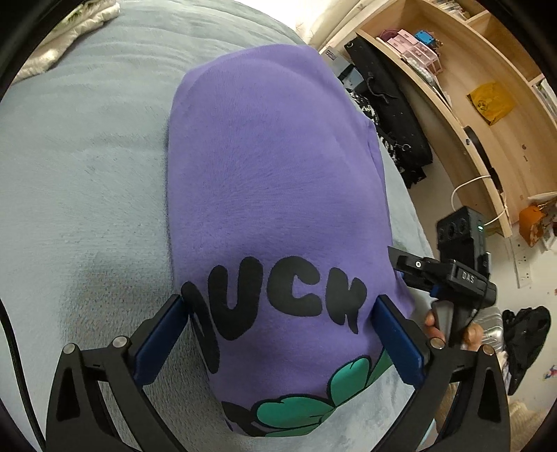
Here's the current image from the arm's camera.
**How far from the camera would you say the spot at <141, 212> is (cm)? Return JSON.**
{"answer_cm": 10.6}

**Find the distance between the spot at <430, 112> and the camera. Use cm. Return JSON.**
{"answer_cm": 67.7}

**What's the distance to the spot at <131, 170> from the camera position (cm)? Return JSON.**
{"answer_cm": 11.0}

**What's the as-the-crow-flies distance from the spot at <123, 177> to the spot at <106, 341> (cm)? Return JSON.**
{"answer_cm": 9.5}

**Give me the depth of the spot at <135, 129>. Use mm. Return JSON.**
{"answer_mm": 124}

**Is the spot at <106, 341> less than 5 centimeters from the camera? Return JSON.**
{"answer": false}

